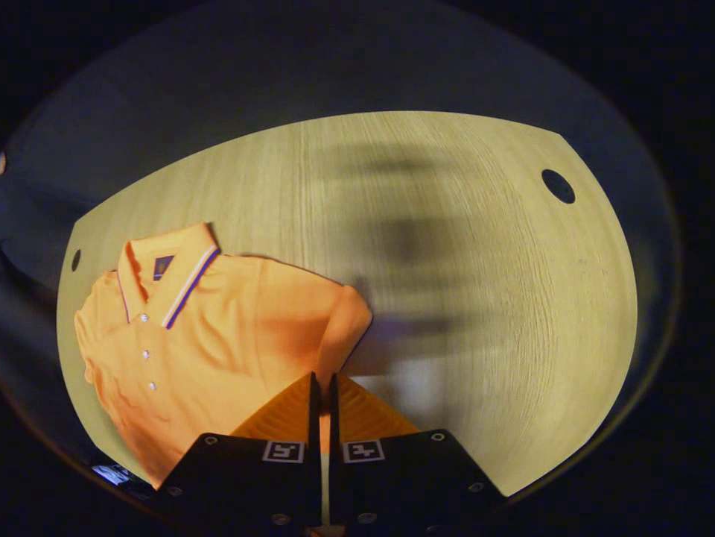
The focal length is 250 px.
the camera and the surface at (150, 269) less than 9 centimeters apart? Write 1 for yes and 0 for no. 0
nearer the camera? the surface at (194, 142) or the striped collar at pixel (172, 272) striped collar at pixel (172, 272)
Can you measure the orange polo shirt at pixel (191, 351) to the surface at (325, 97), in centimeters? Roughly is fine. 33
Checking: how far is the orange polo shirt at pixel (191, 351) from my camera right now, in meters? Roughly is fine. 0.16
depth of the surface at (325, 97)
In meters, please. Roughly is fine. 0.21
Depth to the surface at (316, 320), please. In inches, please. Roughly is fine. 7
